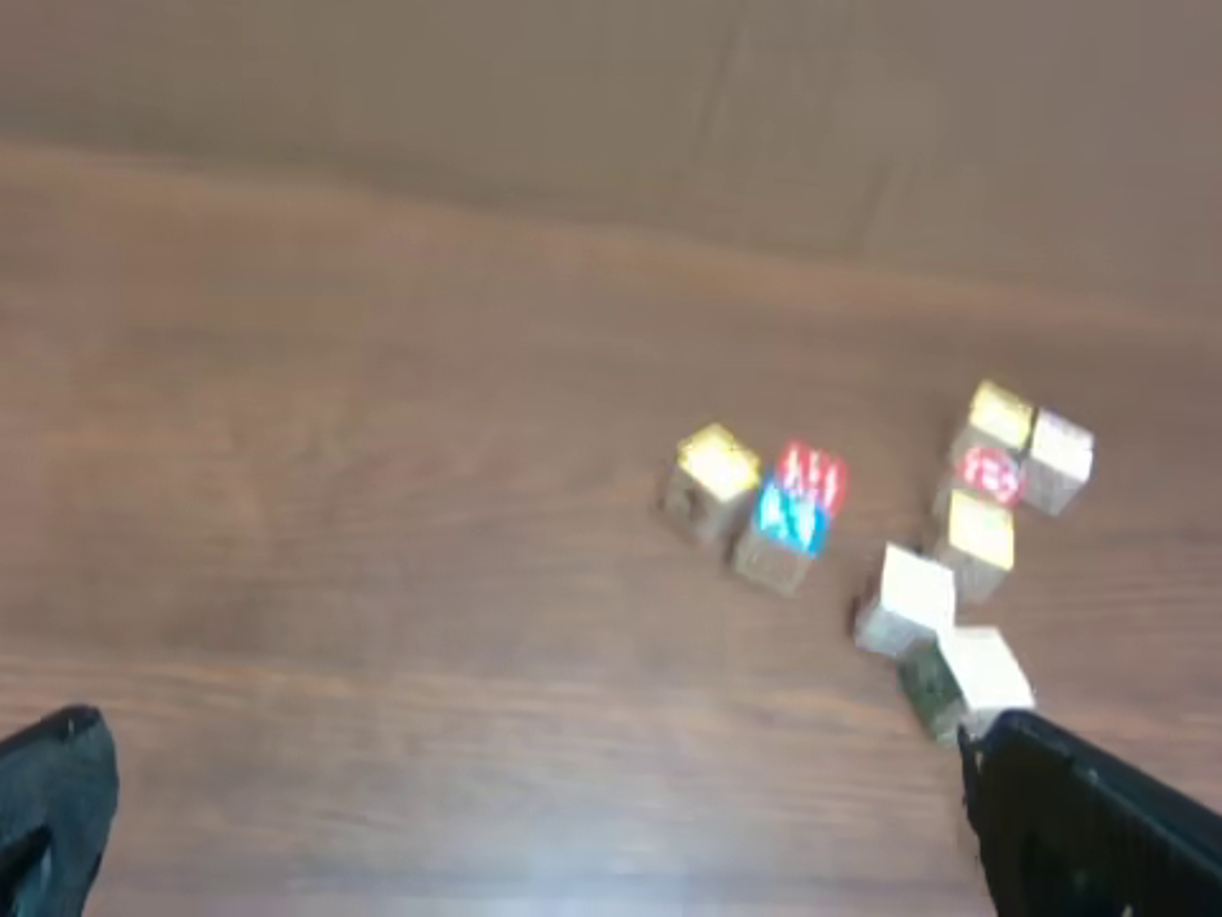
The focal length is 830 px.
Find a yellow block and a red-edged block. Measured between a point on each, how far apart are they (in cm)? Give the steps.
Yellow block: at (719, 462), depth ≈ 38.7 cm
Red-edged block: at (810, 472), depth ≈ 39.0 cm
Difference in the image plane ≈ 4.4 cm
Depth difference = 39.0 − 38.7 = 0.3 cm
Straight-line distance = √(difference in the image plane² + depth difference²) = √(4.4² + 0.3²) = 4.4 cm
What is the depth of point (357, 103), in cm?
55.8
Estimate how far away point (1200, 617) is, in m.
0.410
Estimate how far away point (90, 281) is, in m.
0.447
